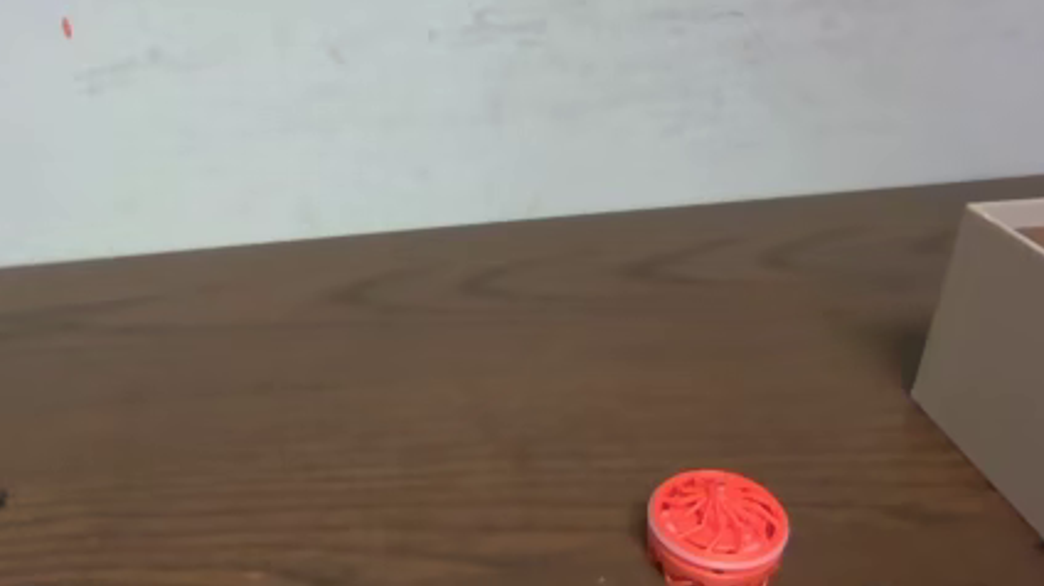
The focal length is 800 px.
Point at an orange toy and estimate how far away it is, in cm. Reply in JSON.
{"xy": [715, 518], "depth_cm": 30.4}
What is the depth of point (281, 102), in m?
0.550
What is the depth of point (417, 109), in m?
0.558
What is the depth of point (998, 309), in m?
0.325
